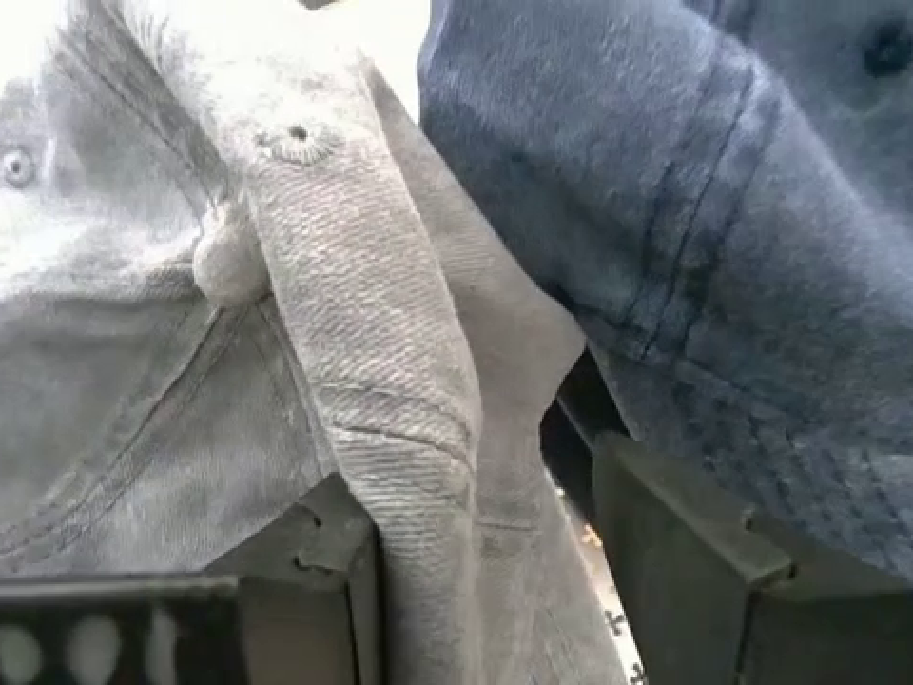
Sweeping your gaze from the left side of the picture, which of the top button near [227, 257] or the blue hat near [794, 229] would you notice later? The blue hat
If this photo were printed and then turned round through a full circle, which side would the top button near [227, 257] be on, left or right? Left
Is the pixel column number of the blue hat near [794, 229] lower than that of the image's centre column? No
